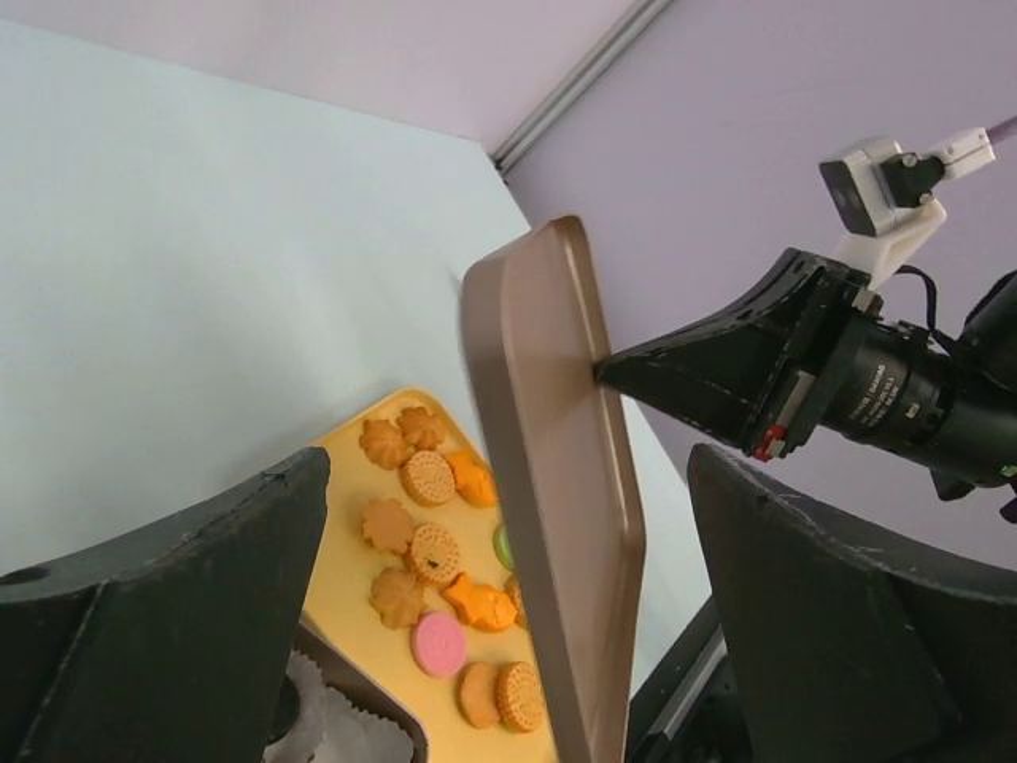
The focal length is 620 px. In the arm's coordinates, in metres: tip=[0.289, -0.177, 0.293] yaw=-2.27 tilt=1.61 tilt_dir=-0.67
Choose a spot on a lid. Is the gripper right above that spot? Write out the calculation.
Lid: at (534, 334)
Going straight down, the gripper lands at: (142, 714)
Gap right in the picture ≈ 0.030 m
Gap up in the picture ≈ 0.082 m
Picture right, in the arm's axes = (cos(yaw), sin(yaw)) = (cos(-2.27), sin(-2.27)) = (-0.644, -0.765)
Picture up, in the arm's axes = (-sin(yaw), cos(yaw)) = (0.765, -0.644)
Move = gap right × picture right + gap up × picture up = 0.030 × (-0.644, -0.765) + 0.082 × (0.765, -0.644) = (0.043, -0.076) m
New position = tip + move = (0.289, -0.177) + (0.043, -0.076) = (0.332, -0.253) m
Distance to move = √(0.043² + (-0.076)²) = 0.087 m
Lined up (within 0.02 m)? 0.087 ≥ 0.02, so no
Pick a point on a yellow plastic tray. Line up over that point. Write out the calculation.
Yellow plastic tray: at (337, 611)
Going straight down, the gripper lands at: (142, 714)
Gap right in the picture ≈ 0.093 m
Gap up in the picture ≈ 0.078 m
Picture right, in the arm's axes = (cos(yaw), sin(yaw)) = (cos(-2.27), sin(-2.27)) = (-0.644, -0.765)
Picture up, in the arm's axes = (-sin(yaw), cos(yaw)) = (0.765, -0.644)
Move = gap right × picture right + gap up × picture up = 0.093 × (-0.644, -0.765) + 0.078 × (0.765, -0.644) = (0.000, -0.121) m
New position = tip + move = (0.289, -0.177) + (0.000, -0.121) = (0.289, -0.298) m
Distance to move = √(0.000² + (-0.121)²) = 0.121 m
Already lined up (within 0.02 m)? 0.121 ≥ 0.02, so no
